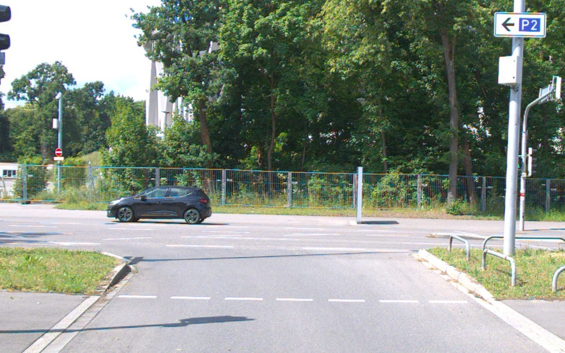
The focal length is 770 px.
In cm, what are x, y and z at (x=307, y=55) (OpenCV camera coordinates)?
(137, -632, 4225)

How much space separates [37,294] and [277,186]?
38.0 m

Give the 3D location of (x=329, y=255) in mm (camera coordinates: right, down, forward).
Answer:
(965, 1555, 15855)

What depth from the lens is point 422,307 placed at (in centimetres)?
968

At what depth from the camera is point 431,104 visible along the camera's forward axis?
45311mm

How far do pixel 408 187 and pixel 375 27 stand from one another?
9.50m

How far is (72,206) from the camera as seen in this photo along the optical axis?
1588 inches

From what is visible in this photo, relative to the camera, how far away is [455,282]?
12.0 m

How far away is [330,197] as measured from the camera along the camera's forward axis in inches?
1695

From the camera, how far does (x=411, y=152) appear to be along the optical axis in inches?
1725

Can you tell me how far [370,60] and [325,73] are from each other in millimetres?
4457

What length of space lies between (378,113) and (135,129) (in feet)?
44.3

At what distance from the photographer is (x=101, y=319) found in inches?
341

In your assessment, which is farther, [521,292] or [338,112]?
[338,112]

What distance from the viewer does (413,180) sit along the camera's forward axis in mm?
42744

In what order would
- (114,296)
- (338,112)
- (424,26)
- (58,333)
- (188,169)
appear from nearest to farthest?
(58,333), (114,296), (424,26), (188,169), (338,112)

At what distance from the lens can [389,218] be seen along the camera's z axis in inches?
1461

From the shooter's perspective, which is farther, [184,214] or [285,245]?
[184,214]

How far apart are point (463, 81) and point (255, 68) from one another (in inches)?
500

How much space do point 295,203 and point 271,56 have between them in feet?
28.2

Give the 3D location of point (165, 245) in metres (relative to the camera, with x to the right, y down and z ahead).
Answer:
(-2.60, 1.48, 17.50)

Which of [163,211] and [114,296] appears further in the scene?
[163,211]

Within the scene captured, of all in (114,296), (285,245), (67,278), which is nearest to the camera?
(114,296)
